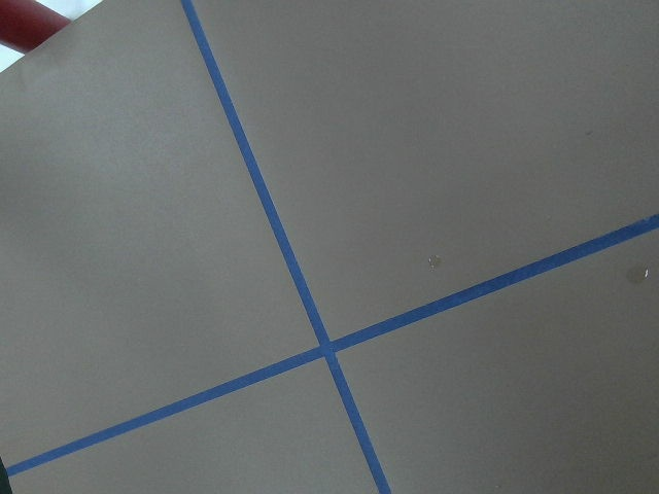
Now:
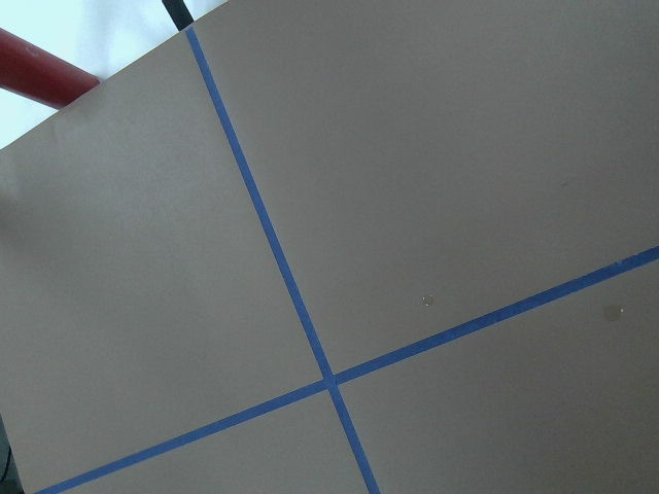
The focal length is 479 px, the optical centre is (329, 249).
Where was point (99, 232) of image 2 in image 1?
[74, 188]
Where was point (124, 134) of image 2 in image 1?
[98, 79]
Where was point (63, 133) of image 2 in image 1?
[32, 79]
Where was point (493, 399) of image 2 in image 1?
[503, 368]
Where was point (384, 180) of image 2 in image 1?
[387, 129]
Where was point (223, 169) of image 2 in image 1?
[209, 117]
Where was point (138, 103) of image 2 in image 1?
[113, 44]
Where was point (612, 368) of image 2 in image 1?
[633, 335]
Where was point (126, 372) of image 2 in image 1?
[108, 338]
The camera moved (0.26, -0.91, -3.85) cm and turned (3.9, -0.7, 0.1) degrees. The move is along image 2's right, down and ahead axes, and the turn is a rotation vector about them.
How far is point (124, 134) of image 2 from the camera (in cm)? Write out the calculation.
In image 1: (98, 79)
Lens distortion: small
Without the rotation = (98, 79) rotated by (-3.9, 0.7, -0.1) degrees = (110, 116)
Shift in y = 116 - 134 = -18 px
Pixels from centre = 116 - 249 = -133 px
Depth = (focal length · move down - pixels from centre · move ahead) / shift = (479 · (-0.91) - (-133) · (-3.85)) / (-18) = (-435.89 - 512.05) / (-18) = -947.94 / (-18) = 52.7 cm
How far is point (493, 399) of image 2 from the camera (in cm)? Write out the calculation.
In image 1: (503, 368)
Lens distortion: small
Without the rotation = (503, 368) rotated by (-3.9, 0.7, -0.1) degrees = (513, 404)
Shift in x = 513 - 493 = 20 px
Pixels from centre = 513 - 329 = 184 px
Depth = (focal length · move right - pixels from centre · move ahead) / shift = (479 · 0.26 - 184 · (-3.85)) / 20 = (124.54 - (-708.4)) / 20 = 832.94 / 20 = 41.6 cm
